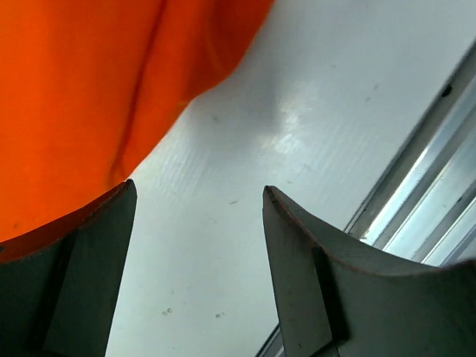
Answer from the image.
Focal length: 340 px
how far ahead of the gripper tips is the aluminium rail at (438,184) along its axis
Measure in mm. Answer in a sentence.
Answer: In the pointing direction, the distance still to close between the jaws and the aluminium rail at (438,184) is 38 millimeters.
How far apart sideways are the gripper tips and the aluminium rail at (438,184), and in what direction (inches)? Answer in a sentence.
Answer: With respect to the gripper tips, the lateral displacement of the aluminium rail at (438,184) is 6 inches right.
